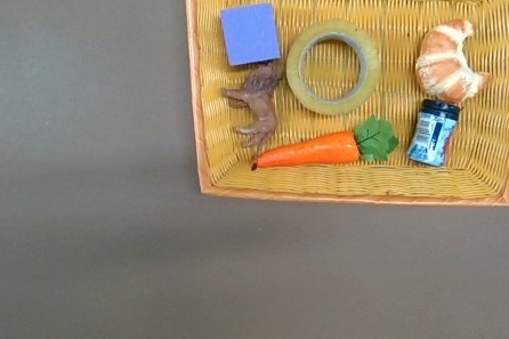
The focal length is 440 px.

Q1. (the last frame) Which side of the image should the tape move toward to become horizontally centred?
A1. left

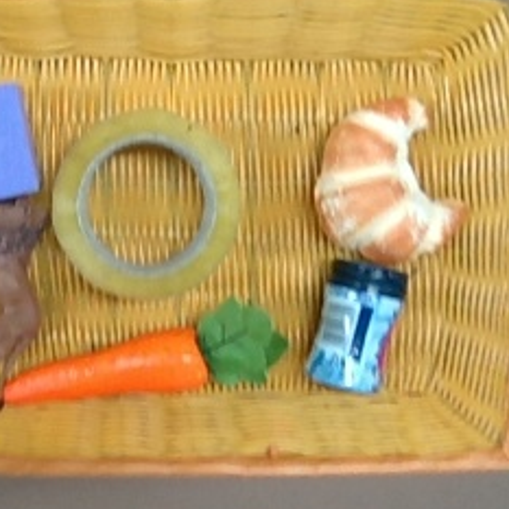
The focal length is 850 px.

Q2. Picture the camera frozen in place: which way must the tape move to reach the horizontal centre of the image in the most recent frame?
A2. right

